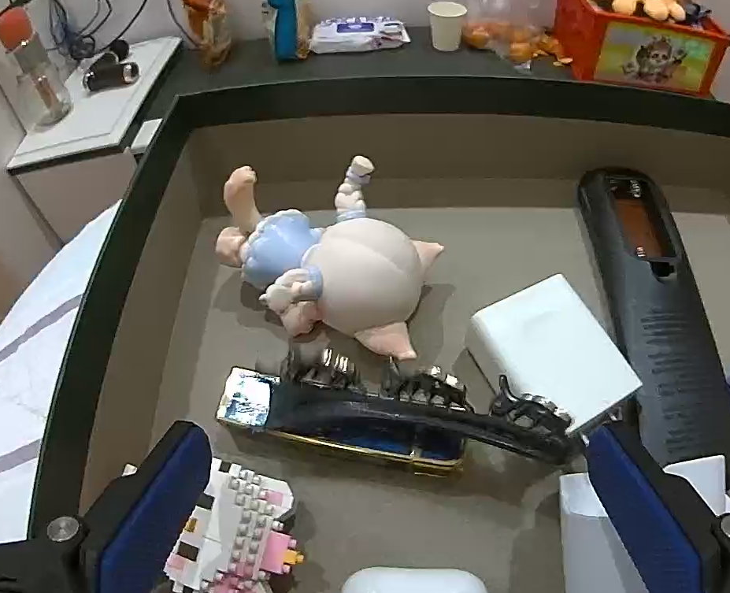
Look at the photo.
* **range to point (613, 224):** 7.0 inches
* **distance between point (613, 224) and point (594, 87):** 2.3 inches
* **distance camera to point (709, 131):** 7.0 inches
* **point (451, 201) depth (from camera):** 8.2 inches
